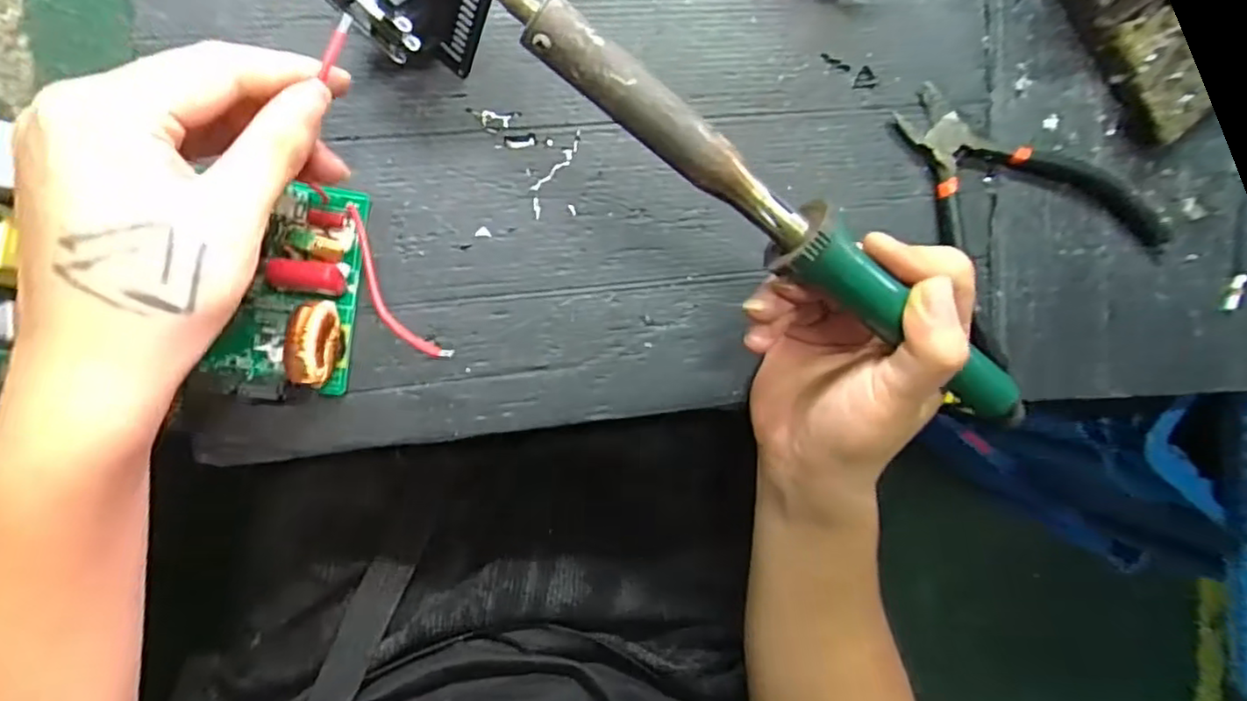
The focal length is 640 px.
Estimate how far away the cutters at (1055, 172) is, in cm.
34.9
